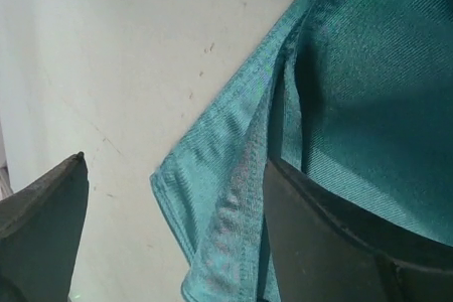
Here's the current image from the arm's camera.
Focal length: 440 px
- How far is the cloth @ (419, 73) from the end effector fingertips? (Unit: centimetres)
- The cloth @ (419, 73) is 7.9 centimetres away.
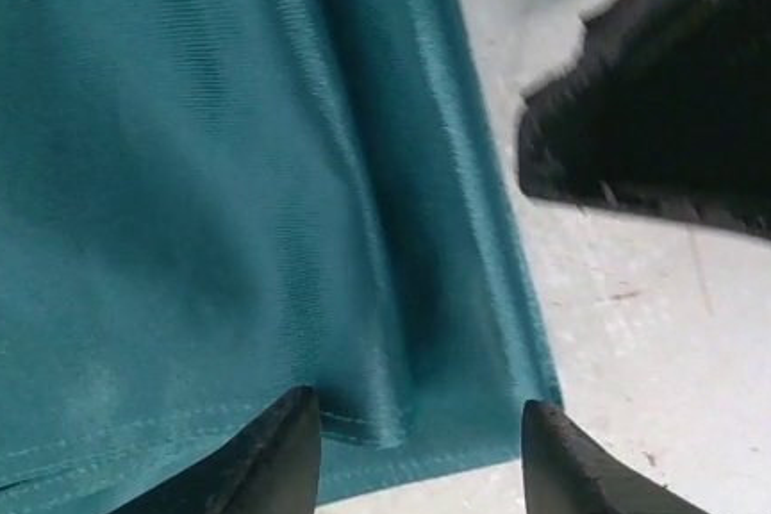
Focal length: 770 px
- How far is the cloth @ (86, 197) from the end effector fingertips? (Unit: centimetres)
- The cloth @ (86, 197) is 7.2 centimetres away.
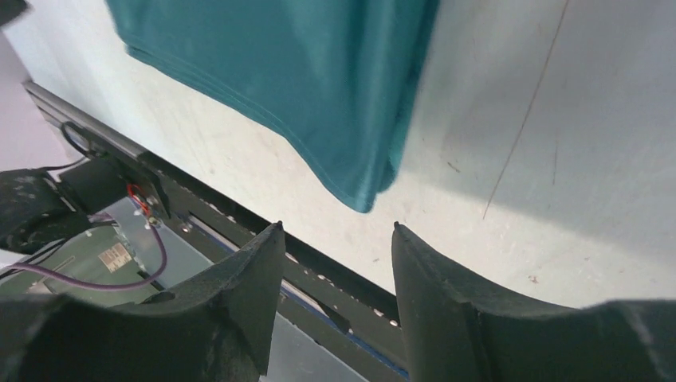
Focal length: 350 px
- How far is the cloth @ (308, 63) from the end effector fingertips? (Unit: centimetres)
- The cloth @ (308, 63) is 8.1 centimetres away.
